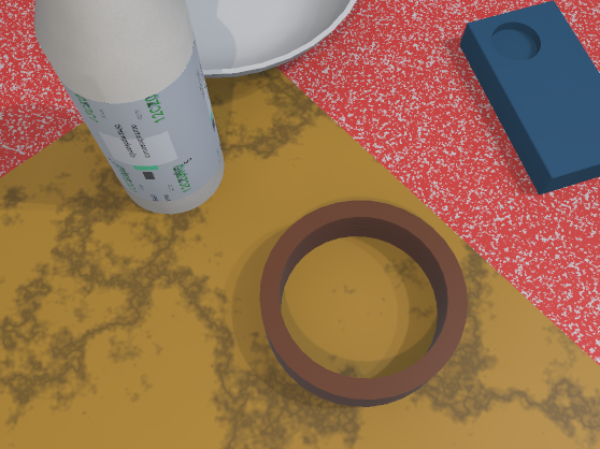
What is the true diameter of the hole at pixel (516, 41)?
Approximately 27mm.

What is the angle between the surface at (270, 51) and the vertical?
Approximately 60 degrees.

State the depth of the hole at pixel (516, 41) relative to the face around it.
Approximately 6mm.

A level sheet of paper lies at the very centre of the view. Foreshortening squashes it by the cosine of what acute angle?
Approximately 24 degrees.

